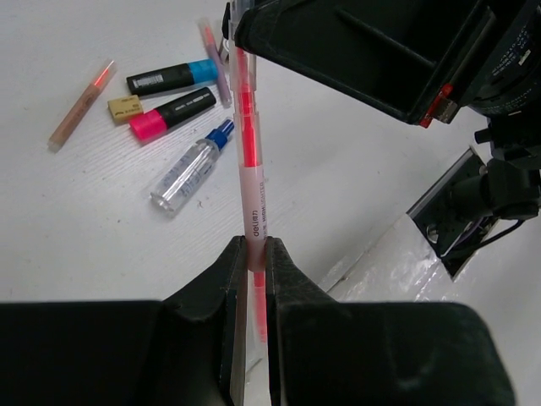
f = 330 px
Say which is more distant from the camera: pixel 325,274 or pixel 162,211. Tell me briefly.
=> Seen from the camera, of pixel 325,274 and pixel 162,211 the further one is pixel 325,274.
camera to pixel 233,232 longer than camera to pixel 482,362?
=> yes
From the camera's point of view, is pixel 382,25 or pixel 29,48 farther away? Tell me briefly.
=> When pixel 29,48 and pixel 382,25 are compared by camera distance, the farther is pixel 29,48.
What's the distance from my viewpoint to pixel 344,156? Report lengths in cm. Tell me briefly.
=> Pixel 344,156 appears at a camera distance of 46.9cm.
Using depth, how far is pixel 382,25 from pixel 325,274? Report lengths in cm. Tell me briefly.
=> The actual distance between pixel 382,25 and pixel 325,274 is close to 33.7cm.
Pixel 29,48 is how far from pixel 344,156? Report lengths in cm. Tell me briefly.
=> The Euclidean distance from pixel 344,156 to pixel 29,48 measures 39.1cm.
